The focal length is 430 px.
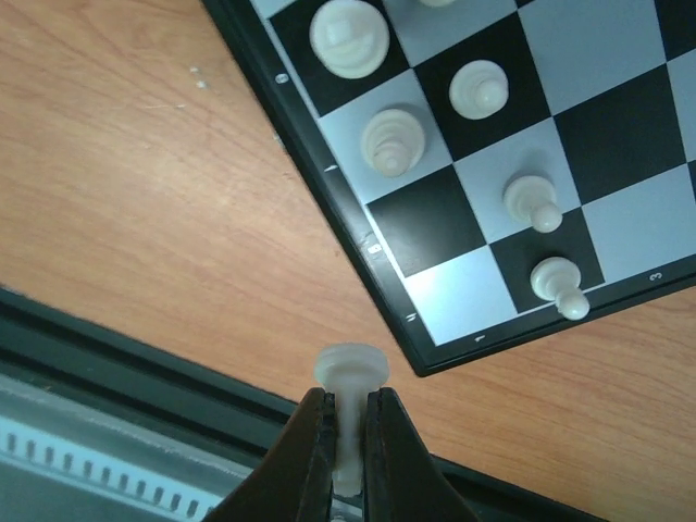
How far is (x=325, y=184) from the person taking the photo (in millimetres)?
143

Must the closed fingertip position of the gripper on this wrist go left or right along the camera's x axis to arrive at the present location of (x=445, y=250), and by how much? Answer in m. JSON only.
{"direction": "right", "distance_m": 0.033}

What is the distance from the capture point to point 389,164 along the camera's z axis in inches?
4.07

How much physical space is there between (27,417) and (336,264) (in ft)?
0.66

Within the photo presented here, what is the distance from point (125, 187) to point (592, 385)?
0.22 meters

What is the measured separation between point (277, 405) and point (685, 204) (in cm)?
18.5

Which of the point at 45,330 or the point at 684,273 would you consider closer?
the point at 684,273

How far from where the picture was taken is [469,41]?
0.392 ft

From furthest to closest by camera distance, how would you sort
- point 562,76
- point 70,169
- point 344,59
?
point 70,169 > point 562,76 > point 344,59

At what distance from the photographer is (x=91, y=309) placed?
19.6 cm

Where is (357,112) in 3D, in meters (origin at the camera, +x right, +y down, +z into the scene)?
(0.003, -0.045, 0.131)

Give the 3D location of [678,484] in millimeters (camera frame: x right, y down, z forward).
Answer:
(164, 112, 209)

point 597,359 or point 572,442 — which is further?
point 572,442

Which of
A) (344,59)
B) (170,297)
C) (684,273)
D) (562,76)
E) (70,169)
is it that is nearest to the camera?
(344,59)

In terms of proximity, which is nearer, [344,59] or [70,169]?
[344,59]

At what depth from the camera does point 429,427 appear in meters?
0.21

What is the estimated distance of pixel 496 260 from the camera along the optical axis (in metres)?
0.15

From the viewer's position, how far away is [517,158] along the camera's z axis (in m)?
0.13

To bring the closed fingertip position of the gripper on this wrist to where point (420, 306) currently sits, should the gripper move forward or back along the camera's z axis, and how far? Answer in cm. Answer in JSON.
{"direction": "forward", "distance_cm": 6.4}

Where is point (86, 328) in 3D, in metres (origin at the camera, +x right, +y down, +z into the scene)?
(-0.125, 0.034, 0.203)

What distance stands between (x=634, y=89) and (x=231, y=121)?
0.422ft

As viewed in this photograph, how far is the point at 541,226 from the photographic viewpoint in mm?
118

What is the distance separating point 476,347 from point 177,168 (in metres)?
0.14

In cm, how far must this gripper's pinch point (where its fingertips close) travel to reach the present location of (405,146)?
6.3

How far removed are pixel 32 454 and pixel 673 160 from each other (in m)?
0.34

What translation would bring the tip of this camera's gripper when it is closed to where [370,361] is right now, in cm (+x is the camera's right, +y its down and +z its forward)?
(0.4, -0.9, 0.4)

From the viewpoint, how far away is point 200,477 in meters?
0.24
